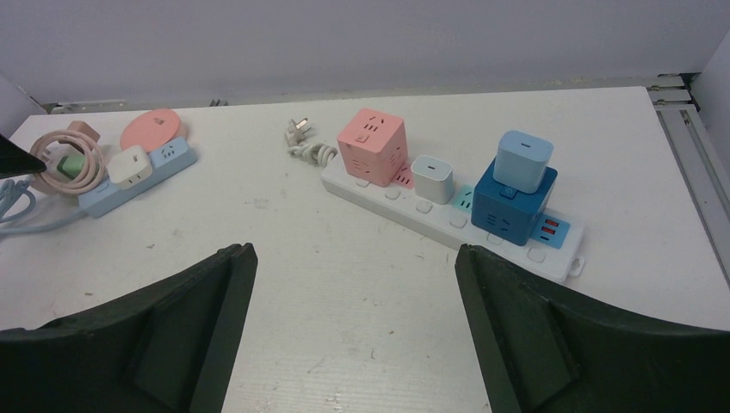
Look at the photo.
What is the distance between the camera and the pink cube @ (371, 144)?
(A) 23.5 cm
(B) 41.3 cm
B
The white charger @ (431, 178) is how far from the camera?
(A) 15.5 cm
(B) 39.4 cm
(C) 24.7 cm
B
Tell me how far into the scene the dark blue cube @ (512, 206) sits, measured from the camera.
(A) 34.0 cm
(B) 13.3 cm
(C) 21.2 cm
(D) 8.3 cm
A
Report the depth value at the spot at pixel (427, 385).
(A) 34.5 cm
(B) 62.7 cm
A
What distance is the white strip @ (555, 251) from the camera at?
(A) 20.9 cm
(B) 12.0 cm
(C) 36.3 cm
C
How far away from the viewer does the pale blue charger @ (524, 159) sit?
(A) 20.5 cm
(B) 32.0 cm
B
